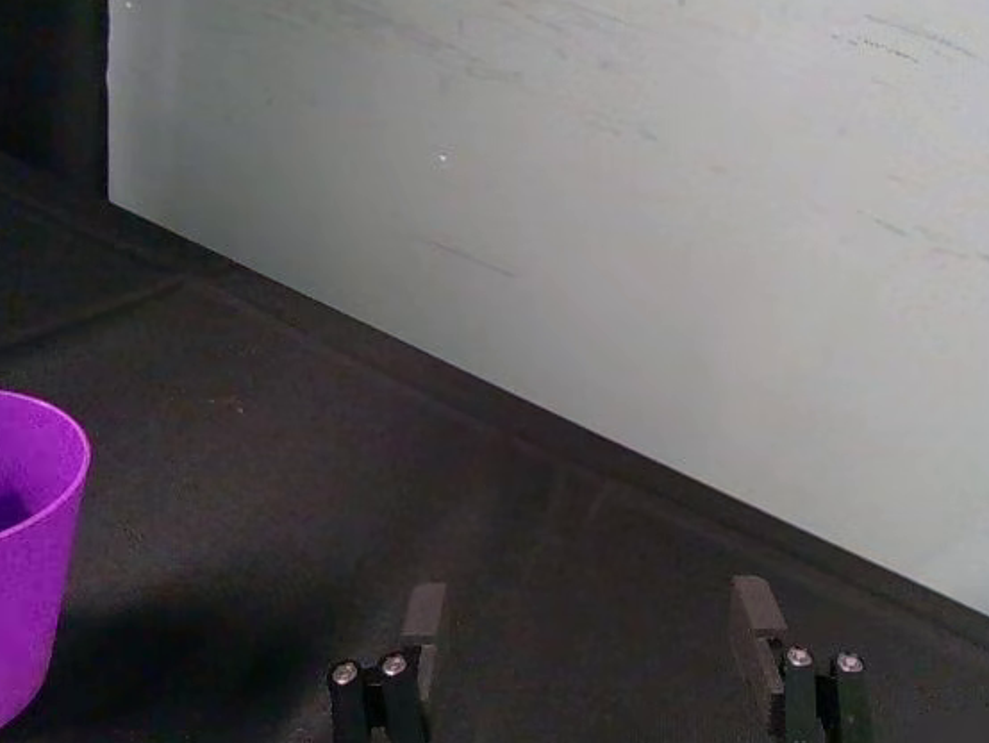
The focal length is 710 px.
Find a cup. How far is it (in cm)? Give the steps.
Location: (29, 449)
Edges: (31, 399), (31, 699)
Size in the image = 699 - 399 = 300 px
Actual size ~ 9.0 cm
Distance from the camera = focal length * actual size / size in the image = 710 * 9.0 / 300 = 21.3 cm
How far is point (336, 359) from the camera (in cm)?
40.4
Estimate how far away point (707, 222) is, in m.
0.657
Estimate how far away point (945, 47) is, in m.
0.552
